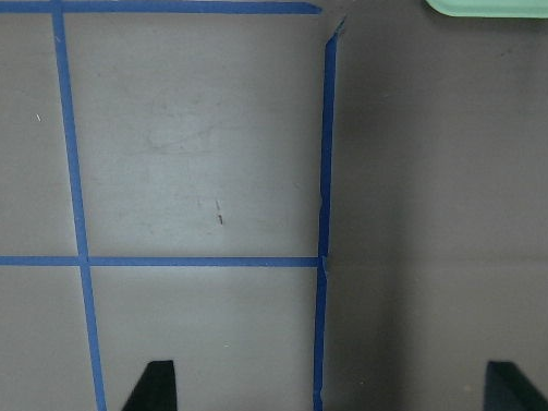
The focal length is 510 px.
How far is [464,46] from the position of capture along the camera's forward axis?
0.456m

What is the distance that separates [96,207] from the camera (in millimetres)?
502

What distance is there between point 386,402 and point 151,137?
15.07 inches

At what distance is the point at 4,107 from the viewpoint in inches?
18.64

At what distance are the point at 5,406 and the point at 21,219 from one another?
8.93 inches

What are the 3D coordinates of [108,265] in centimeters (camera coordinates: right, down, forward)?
(-16.8, 6.1, 52.1)

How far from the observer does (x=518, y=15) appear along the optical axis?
44.5 centimetres

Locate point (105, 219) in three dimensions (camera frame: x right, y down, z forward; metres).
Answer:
(-0.167, 0.014, 0.506)

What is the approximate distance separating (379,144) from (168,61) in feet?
0.686

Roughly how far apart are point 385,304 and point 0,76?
43.1cm

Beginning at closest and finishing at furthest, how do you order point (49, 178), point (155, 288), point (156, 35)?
point (156, 35), point (49, 178), point (155, 288)

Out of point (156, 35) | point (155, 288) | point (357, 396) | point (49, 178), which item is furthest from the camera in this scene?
point (357, 396)

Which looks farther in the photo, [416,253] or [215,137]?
[416,253]

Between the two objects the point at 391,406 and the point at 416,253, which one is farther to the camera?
the point at 391,406

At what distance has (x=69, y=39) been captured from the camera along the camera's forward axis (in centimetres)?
45.5

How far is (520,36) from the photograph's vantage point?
0.452 m

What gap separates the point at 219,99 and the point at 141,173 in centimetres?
10.5

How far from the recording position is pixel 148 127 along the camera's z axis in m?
0.478

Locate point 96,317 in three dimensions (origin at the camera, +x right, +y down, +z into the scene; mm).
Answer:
(-187, 118, 538)

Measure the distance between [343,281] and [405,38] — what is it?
24.3cm

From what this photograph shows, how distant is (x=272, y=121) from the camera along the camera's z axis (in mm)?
476

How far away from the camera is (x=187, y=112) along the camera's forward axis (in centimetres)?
47.4
